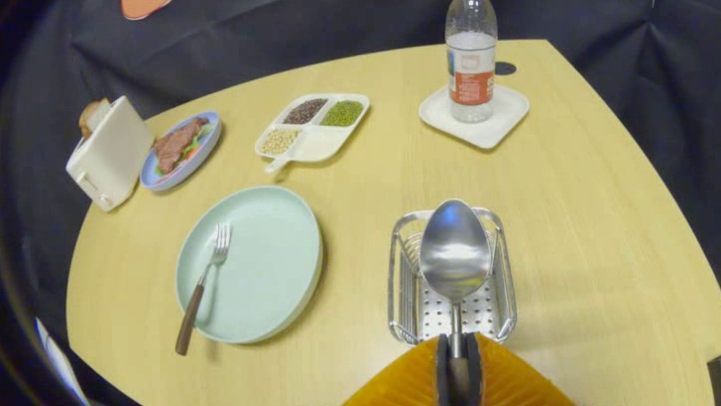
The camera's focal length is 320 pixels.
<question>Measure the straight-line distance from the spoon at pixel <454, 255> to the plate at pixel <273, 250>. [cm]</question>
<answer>24.7 cm.</answer>
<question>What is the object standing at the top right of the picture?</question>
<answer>It is a clear plastic bottle with a label around it.</answer>
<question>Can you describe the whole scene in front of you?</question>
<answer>A light wooden table is set with food and tableware against a dark fabric backdrop. There is a white toaster with bread, a plate of meat, a divided dish of beans, a pale green plate with a fork, and a plastic bottle on a white plate. In front, a spoon is held over a metal wire basket.</answer>
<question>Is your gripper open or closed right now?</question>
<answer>It is closed around the handle of a spoon.</answer>
